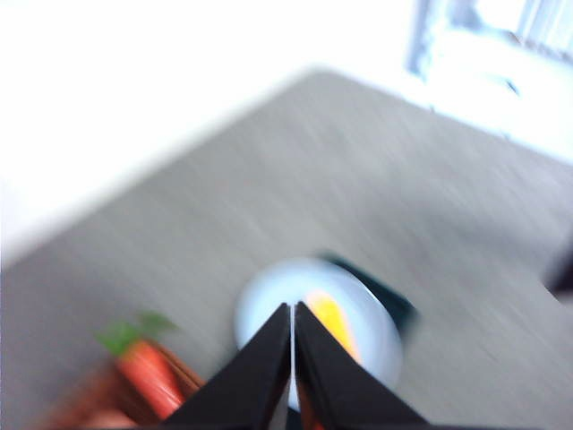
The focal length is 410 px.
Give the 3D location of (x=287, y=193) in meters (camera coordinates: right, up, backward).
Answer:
(-0.010, 0.041, -0.777)

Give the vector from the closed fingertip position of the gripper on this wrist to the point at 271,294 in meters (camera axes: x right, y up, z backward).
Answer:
(-0.033, -0.088, -0.484)

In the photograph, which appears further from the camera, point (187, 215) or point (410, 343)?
point (187, 215)

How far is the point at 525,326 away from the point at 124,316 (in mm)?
575

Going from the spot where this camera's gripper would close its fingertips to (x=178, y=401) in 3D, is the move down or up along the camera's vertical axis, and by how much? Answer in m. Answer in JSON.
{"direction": "down", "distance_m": 0.178}

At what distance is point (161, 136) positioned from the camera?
0.820 meters

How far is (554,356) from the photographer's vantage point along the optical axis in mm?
554

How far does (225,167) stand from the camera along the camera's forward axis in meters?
0.826

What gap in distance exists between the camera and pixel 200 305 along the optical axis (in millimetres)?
601

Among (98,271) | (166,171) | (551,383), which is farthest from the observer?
(166,171)

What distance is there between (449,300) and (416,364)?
123 millimetres

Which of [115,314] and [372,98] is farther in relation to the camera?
[372,98]

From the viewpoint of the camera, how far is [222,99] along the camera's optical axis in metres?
0.919

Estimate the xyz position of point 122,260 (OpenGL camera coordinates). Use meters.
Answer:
(-0.276, -0.072, -0.658)

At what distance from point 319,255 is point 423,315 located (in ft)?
0.605

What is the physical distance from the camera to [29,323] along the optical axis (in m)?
0.574

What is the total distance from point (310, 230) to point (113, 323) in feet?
1.111

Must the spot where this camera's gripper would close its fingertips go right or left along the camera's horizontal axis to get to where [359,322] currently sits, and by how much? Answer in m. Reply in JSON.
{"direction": "right", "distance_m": 0.093}

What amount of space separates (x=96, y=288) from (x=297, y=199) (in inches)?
14.51

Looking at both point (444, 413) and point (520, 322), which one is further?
point (520, 322)

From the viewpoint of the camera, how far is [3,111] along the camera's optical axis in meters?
0.567

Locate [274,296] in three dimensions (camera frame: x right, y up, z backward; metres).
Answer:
(-0.028, -0.120, -0.605)

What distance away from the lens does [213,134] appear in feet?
2.968

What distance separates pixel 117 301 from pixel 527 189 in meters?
0.764

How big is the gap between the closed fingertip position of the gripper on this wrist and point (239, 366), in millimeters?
41

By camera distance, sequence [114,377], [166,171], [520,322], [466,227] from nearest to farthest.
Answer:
[114,377]
[520,322]
[466,227]
[166,171]

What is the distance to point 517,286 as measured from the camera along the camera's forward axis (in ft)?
2.089
